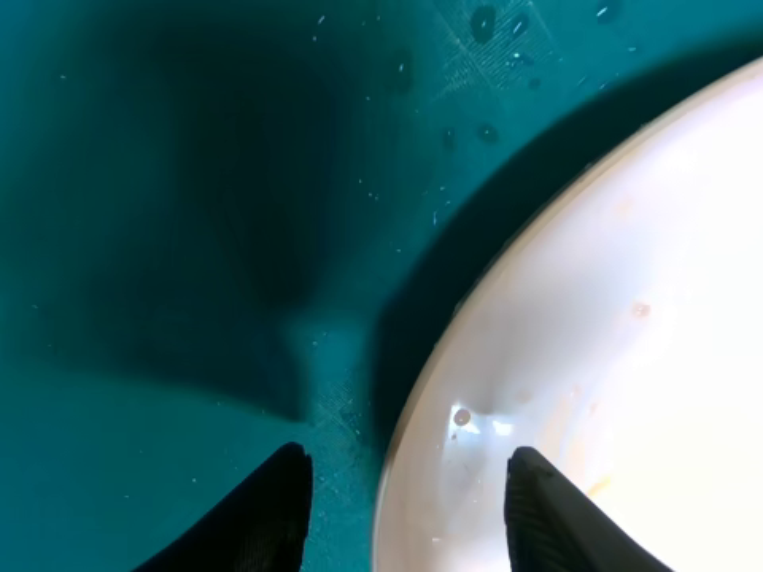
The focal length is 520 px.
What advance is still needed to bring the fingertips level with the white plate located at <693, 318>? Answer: 1.8 centimeters.
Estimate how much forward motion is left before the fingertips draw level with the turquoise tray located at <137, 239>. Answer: 1.2 centimeters.
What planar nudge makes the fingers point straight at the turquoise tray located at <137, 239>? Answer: Left: 4.6 centimeters, up: 4.1 centimeters.
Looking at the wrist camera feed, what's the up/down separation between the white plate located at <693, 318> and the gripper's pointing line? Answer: Up: 2.2 centimeters.
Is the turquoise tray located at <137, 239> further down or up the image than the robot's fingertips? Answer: Up.
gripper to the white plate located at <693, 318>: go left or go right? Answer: Right.
